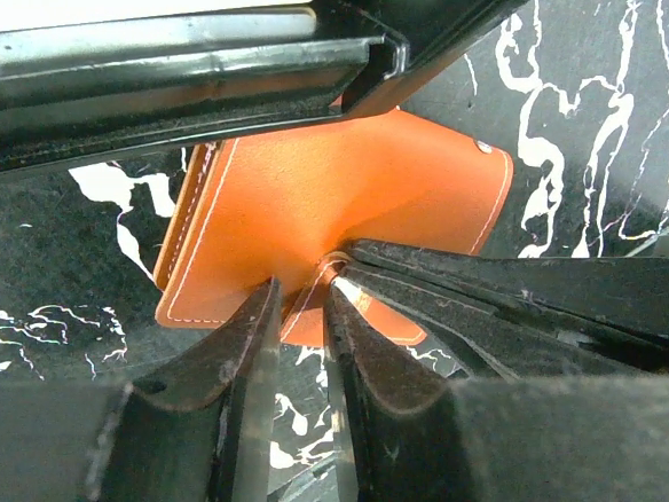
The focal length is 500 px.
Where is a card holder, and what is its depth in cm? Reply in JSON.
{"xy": [333, 197], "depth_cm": 14.1}
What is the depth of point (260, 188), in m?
0.130
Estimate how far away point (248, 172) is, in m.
0.126
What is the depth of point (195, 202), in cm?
13.0
